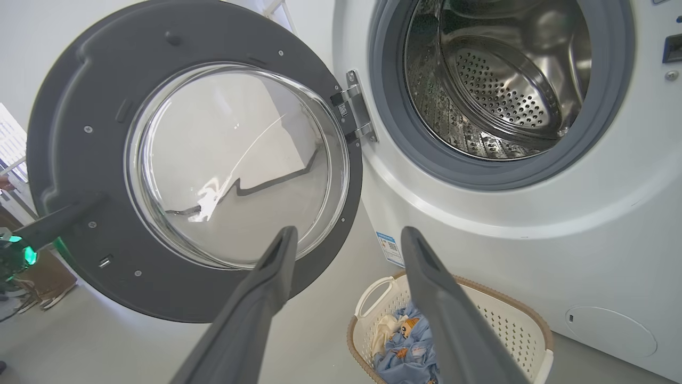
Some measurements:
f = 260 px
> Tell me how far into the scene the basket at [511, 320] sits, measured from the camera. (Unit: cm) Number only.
39
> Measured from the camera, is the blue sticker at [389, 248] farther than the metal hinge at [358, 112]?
yes
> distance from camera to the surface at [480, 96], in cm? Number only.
58
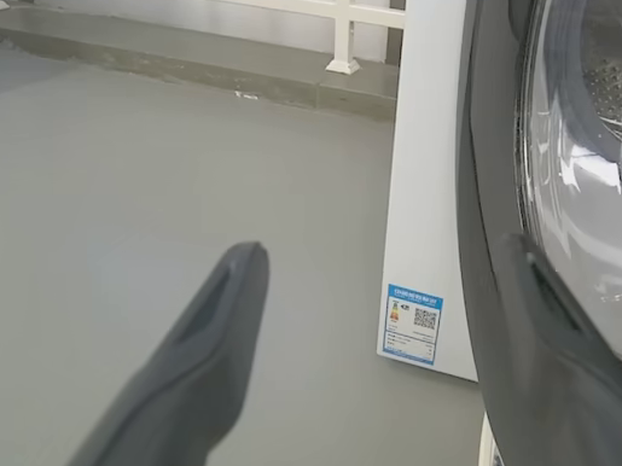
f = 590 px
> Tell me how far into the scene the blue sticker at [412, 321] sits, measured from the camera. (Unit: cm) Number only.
68
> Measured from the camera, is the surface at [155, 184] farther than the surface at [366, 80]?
no
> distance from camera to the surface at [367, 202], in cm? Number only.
106
